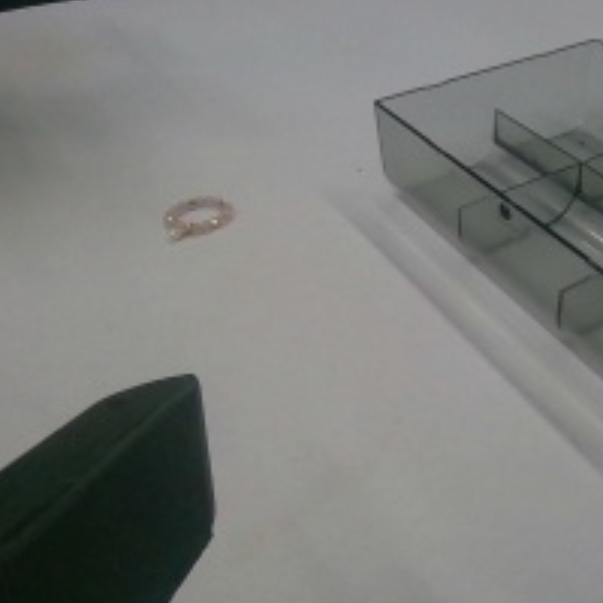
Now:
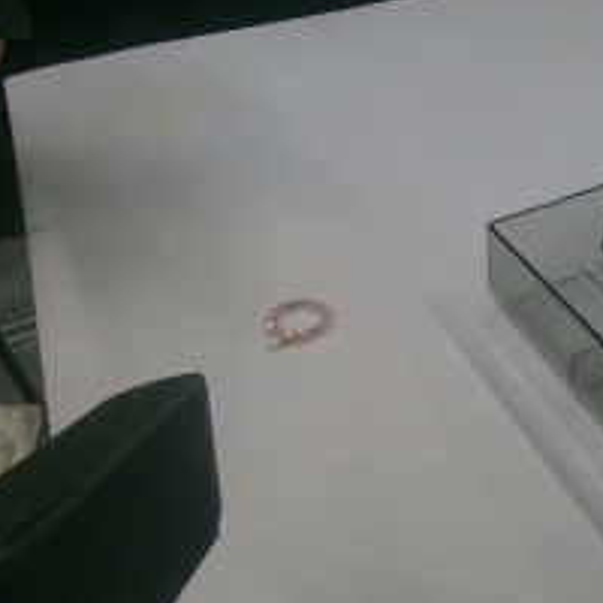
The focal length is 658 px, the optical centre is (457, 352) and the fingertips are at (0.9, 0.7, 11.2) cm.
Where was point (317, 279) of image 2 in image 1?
[217, 181]
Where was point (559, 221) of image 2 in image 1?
[447, 105]
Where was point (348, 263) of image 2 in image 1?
[248, 168]
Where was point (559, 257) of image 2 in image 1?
[452, 141]
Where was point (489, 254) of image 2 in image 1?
[379, 131]
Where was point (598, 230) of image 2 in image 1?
[489, 119]
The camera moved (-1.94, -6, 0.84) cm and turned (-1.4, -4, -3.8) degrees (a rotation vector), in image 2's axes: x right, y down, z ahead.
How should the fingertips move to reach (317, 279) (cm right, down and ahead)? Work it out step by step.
Match in image 1: (217, 181)
Lens distortion: small
Corrected for the turn = (217, 181) rotated by (1.4, 4, 3.8) degrees = (278, 154)
Disparity in y = 154 - 279 = -125 px
Pixels from centre = 154 - 352 = -198 px
Depth = (focal length × move down - pixels from centre × move ahead) / disparity = (658 × (-6) - (-198) × 0.84) / (-125) = (-3948 - (-166.32)) / (-125) = -3781.68 / (-125) = 30.3 cm
Right of the camera = (x - centre x) × depth / focal length = (317 - 457) × 30.3 / 658 = -6.4 cm
Down from the camera = (y - centre y) × depth / focal length = (279 - 352) × 30.3 / 658 = -3.4 cm
Offset = (right, down, depth) - fingertips = (-6.4, -3.4, 30.3) - (0.9, 0.7, 11.2) = (-7.3, -4.1, 19.1) cm
Between the fingers? no
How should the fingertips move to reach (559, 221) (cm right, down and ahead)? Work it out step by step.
Match in image 1: (447, 105)
Lens distortion: small
Corrected for the turn = (447, 105) rotated by (1.4, 4, 3.8) degrees = (510, 87)
Disparity in y = 87 - 221 = -134 px
Pixels from centre = 87 - 352 = -265 px
Depth = (focal length × move down - pixels from centre × move ahead) / disparity = (658 × (-6) - (-265) × 0.84) / (-134) = (-3948 - (-222.6)) / (-134) = -3725.4 / (-134) = 27.8 cm
Right of the camera = (x - centre x) × depth / focal length = (559 - 457) × 27.8 / 658 = 4.3 cm
Down from the camera = (y - centre y) × depth / focal length = (221 - 352) × 27.8 / 658 = -5.5 cm
Offset = (right, down, depth) - fingertips = (4.3, -5.5, 27.8) - (0.9, 0.7, 11.2) = (3.4, -6.2, 16.6) cm
Between the fingers? no
